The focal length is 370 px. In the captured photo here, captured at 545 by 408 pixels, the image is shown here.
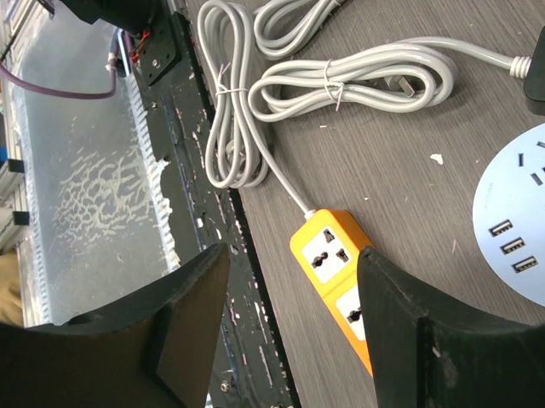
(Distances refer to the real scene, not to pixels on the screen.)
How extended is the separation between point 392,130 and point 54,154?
0.633m

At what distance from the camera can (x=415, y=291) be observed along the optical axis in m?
0.091

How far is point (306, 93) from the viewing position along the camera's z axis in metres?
0.340

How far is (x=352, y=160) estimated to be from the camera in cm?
30.6

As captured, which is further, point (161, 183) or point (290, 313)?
point (161, 183)

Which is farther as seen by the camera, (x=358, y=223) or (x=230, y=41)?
(x=230, y=41)

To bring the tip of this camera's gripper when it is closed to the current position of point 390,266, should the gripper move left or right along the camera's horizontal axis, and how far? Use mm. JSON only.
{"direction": "right", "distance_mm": 30}

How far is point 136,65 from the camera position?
52.3 cm

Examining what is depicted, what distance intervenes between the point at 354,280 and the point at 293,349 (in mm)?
110

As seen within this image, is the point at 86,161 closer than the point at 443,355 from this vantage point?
No

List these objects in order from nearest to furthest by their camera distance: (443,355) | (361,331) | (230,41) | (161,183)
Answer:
(443,355)
(361,331)
(230,41)
(161,183)

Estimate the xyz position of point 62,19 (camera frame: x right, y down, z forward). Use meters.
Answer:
(-0.390, -0.346, 0.714)

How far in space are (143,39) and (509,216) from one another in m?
0.489

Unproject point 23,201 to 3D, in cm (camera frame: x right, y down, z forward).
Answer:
(-49.7, -0.6, 76.9)

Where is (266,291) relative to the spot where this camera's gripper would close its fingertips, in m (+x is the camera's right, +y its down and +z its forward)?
(-0.013, 0.067, 0.214)

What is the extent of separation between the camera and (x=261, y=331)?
355 millimetres

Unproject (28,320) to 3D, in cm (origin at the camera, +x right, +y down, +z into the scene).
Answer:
(-45.2, 21.7, 70.9)

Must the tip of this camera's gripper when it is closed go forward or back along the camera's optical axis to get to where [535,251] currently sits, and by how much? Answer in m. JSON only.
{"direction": "forward", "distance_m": 0.045}

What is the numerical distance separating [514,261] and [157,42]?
18.59 inches

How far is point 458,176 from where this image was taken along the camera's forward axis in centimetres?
25.1

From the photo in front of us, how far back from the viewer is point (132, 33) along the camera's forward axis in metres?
0.503

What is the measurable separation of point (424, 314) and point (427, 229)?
0.204 metres

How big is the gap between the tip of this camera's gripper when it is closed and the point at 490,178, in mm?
145

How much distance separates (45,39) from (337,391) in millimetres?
837

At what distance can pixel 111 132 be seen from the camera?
1.830ft

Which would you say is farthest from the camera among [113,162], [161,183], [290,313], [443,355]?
[113,162]

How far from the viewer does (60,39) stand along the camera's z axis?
28.18 inches
